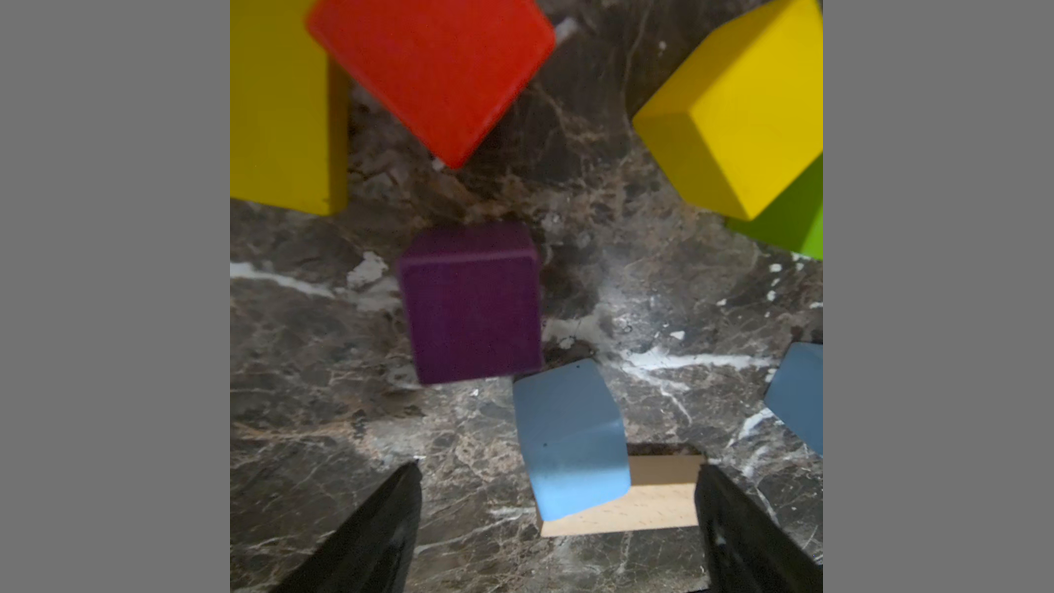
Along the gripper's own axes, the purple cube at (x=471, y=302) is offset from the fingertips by 0.7 inches to the left, 2.2 inches up and 0.0 inches forward.
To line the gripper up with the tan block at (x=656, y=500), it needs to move 1.6 inches to the right.
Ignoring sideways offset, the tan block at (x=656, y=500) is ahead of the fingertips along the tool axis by 0.9 inches.
